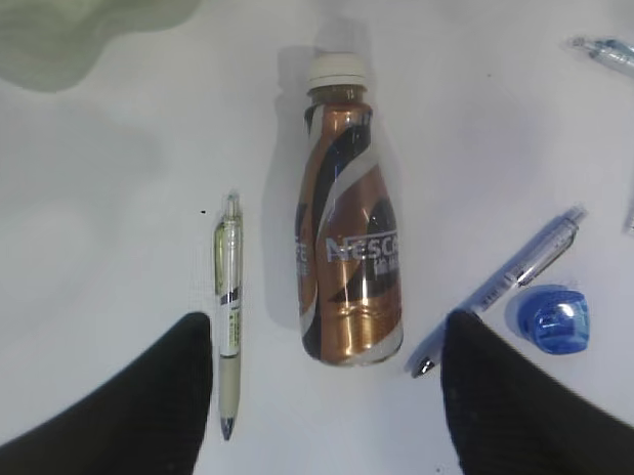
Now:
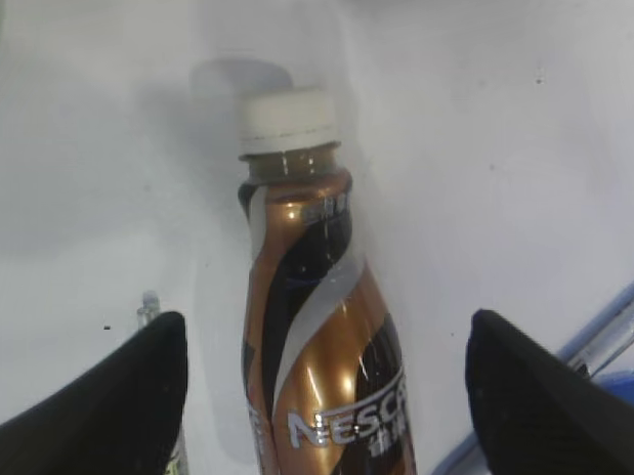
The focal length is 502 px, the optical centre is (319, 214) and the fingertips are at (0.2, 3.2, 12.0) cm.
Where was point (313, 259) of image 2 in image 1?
[348, 148]
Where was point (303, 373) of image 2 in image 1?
[337, 213]
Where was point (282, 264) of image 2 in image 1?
[330, 149]
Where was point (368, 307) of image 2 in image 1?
[377, 184]
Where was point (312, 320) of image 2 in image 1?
[345, 183]
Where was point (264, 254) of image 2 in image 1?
[319, 144]
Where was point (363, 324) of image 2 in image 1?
[374, 191]
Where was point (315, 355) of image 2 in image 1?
[345, 204]
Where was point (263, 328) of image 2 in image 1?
[315, 188]
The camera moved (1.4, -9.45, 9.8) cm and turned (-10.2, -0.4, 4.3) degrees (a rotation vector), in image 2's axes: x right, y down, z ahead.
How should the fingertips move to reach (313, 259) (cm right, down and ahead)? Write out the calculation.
Same point in image 1: (348, 148)
Lens distortion: small
Without the rotation = (348, 148) rotated by (10.2, 0.4, -4.3) degrees = (344, 52)
Shift in y = 52 - 259 = -207 px
Pixels from centre = 52 - 214 = -162 px
Depth = (focal length * move down - pixels from centre * move ahead) / shift = (502 * (-9.45) - (-162) * 9.8) / (-207) = (-4743.9 - (-1587.6)) / (-207) = -3156.3 / (-207) = 15.2 cm
Right of the camera = (x - centre x) * depth / focal length = (313 - 319) * 15.2 / 502 = -0.2 cm
Down from the camera = (y - centre y) * depth / focal length = (259 - 214) * 15.2 / 502 = 1.4 cm
Offset = (right, down, depth) - fingertips = (-0.2, 1.4, 15.2) - (0.2, 3.2, 12.0) = (-0.4, -1.8, 3.2) cm
Between the fingers? no
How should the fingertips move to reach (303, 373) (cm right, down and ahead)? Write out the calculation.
Same point in image 1: (337, 213)
Lens distortion: small
Without the rotation = (337, 213) rotated by (10.2, 0.4, -4.3) degrees = (337, 121)
Shift in y = 121 - 373 = -252 px
Pixels from centre = 121 - 214 = -93 px
Depth = (focal length * move down - pixels from centre * move ahead) / shift = (502 * (-9.45) - (-93) * 9.8) / (-252) = (-4743.9 - (-911.4)) / (-252) = -3832.5 / (-252) = 15.2 cm
Right of the camera = (x - centre x) * depth / focal length = (303 - 319) * 15.2 / 502 = -0.5 cm
Down from the camera = (y - centre y) * depth / focal length = (373 - 214) * 15.2 / 502 = 4.8 cm
Offset = (right, down, depth) - fingertips = (-0.5, 4.8, 15.2) - (0.2, 3.2, 12.0) = (-0.7, 1.6, 3.2) cm
Between the fingers? no
